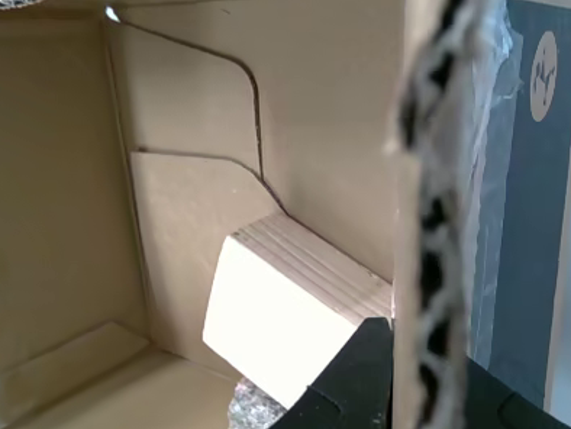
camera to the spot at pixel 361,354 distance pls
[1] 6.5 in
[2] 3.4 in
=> 2
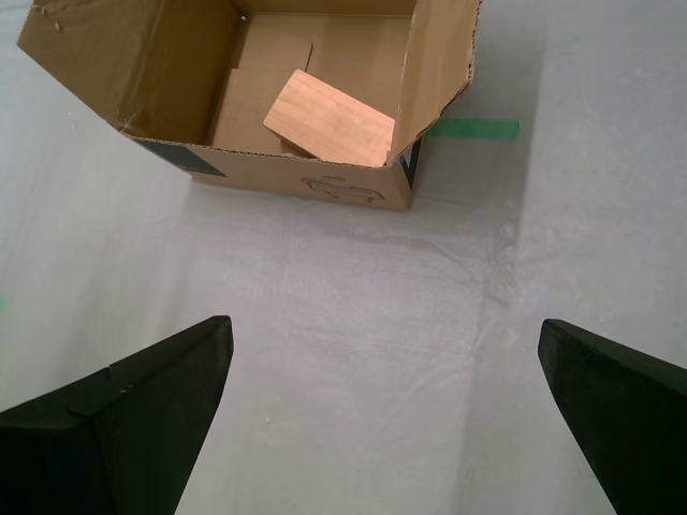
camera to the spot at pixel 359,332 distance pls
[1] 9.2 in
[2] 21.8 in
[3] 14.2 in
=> 3
